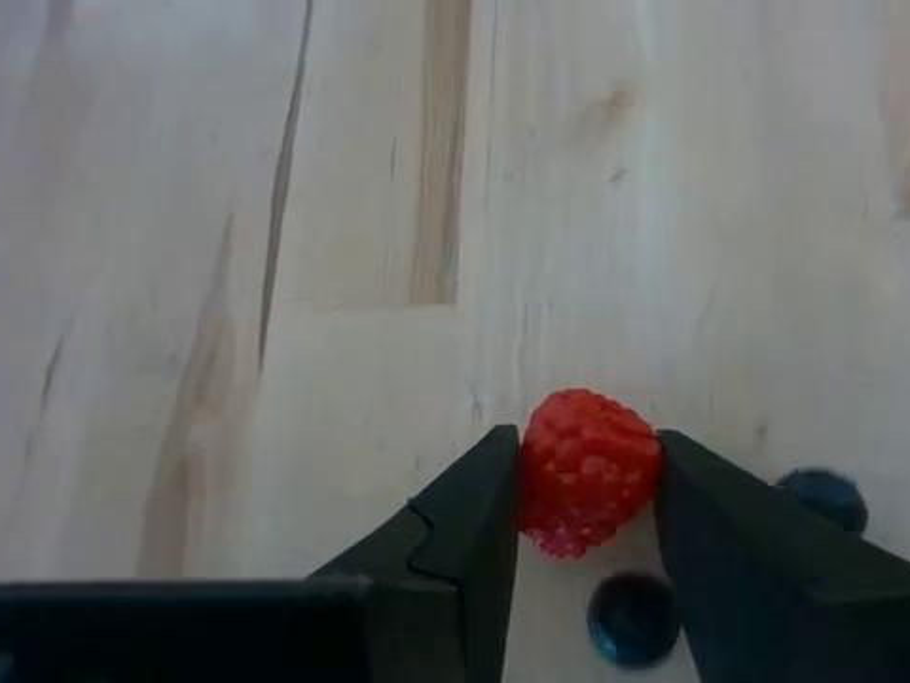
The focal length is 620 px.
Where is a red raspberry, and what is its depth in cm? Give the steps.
Pixel: (586, 471)
Endpoints: (589, 550), (592, 392)
Size in pixels = √((592 - 589)² + (550 - 392)²) = 158 px
True size ≈ 2.5 cm
Depth = focal length × true size / size in pixels = 620 × 2.5 / 158 = 9.8 cm
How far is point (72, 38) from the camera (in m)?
0.174
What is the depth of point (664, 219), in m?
0.125
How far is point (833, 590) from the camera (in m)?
0.056
